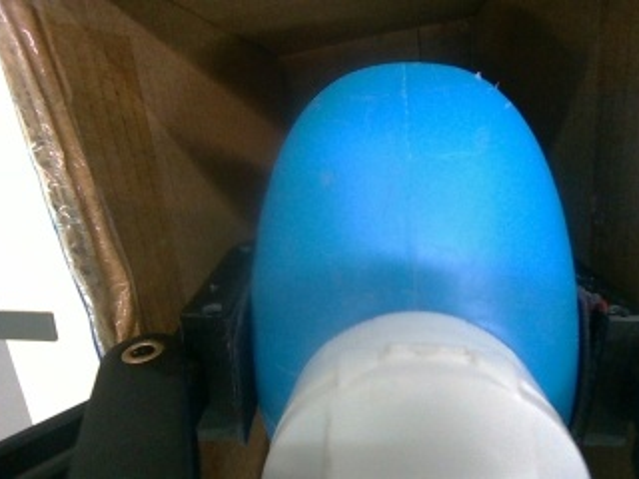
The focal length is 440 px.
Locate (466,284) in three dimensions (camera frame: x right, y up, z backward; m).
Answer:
(0.024, -0.007, -0.068)

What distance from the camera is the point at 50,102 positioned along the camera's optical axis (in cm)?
6.9

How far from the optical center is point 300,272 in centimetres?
7.6

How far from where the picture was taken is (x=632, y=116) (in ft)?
0.235

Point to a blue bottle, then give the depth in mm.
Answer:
(410, 230), 70 mm

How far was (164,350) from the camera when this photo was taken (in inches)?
2.72

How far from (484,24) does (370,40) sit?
54 mm

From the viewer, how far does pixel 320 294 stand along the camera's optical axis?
74 millimetres

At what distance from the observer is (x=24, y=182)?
28.2cm

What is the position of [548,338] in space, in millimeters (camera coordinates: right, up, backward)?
(39, -17, -71)

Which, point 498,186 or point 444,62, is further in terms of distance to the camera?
point 444,62

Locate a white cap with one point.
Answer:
(426, 410)

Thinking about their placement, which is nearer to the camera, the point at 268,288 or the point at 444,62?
the point at 268,288

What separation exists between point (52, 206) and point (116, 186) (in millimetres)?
12

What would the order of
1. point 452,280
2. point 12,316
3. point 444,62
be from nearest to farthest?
point 452,280 < point 444,62 < point 12,316

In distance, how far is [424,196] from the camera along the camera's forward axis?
70 mm

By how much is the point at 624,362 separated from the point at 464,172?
41mm

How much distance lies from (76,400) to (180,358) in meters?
0.309

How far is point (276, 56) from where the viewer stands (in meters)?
0.199
